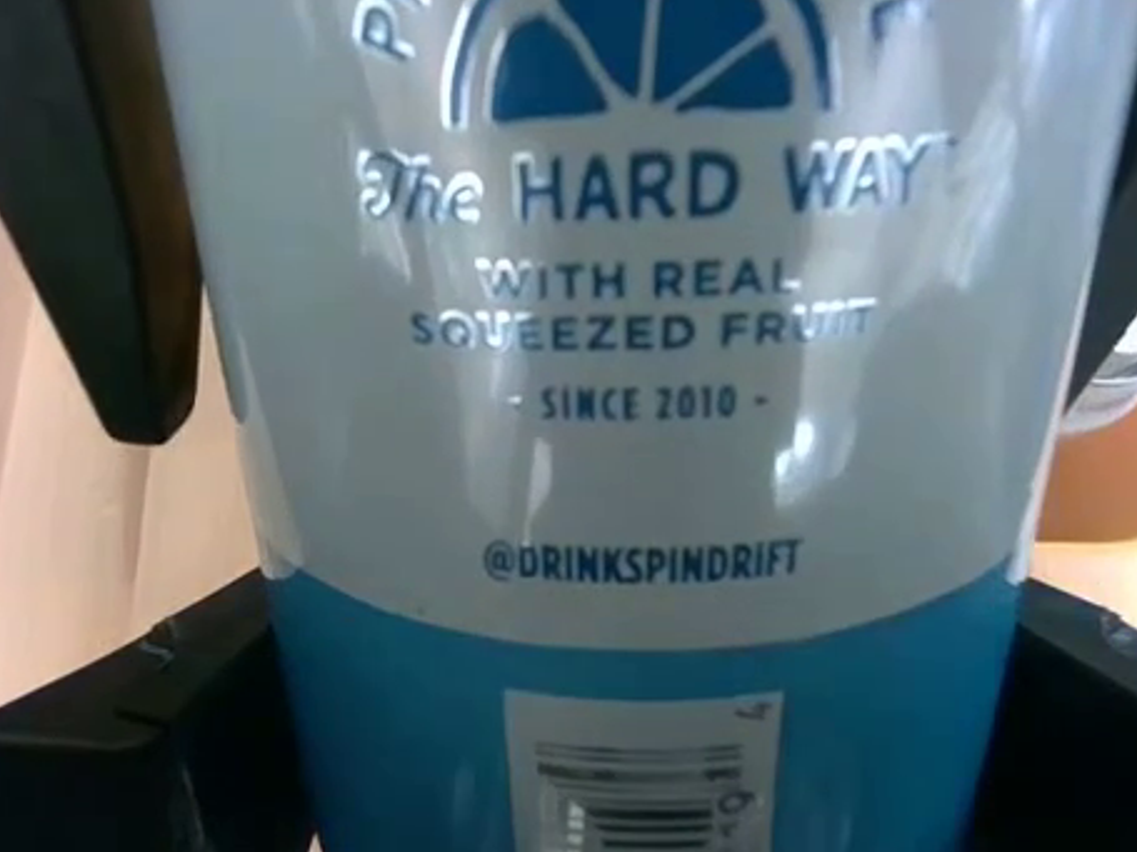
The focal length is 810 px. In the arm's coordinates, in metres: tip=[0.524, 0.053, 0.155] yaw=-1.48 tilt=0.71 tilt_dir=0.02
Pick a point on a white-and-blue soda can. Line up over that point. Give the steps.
White-and-blue soda can: at (655, 401)
Spot straight below the gripper: (631, 561)
Error right in the picture ≈ -0.008 m (measured parallel to the ground, though from here the point appears right of the landing spot)
Error up in the picture ≈ -0.003 m
Picture right, in the arm's axes = (cos(yaw), sin(yaw)) = (cos(-1.48), sin(-1.48)) = (0.091, -0.996)
Picture up, in the arm's axes = (-sin(yaw), cos(yaw)) = (0.996, 0.091)
Move = error right × picture right + error up × picture up = -0.008 × (0.091, -0.996) + (-0.003) × (0.996, 0.091) = (-0.004, 0.008) m
Target = tip + move = (0.524, 0.053) + (-0.004, 0.008) = (0.520, 0.061) m
Length of the move = √((-0.004)² + 0.008²) = 0.009 m
Lined up already (within 0.02 m)? 0.009 < 0.02, so yes
